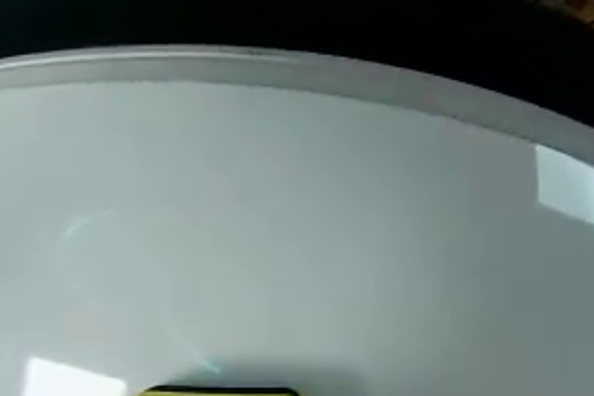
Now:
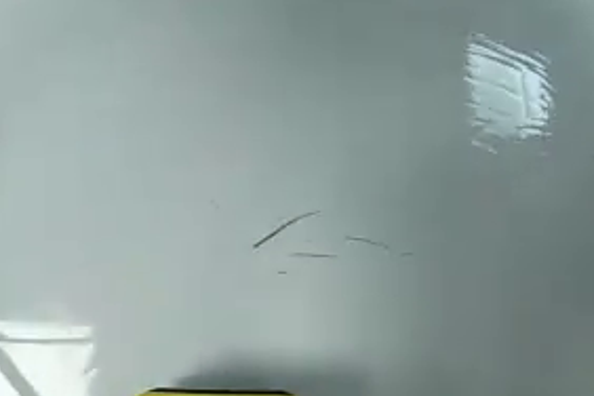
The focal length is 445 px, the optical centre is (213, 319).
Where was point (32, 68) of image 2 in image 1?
out of view
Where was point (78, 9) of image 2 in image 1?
out of view
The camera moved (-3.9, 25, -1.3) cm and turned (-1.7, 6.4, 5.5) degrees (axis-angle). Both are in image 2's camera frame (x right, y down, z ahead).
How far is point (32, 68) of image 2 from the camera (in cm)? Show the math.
Same point in image 1: out of view, so can't triangulate
Depth ≈ 14.6 cm
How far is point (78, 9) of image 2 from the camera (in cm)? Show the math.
Same point in image 1: out of view, so can't triangulate
Depth ≈ 14.6 cm
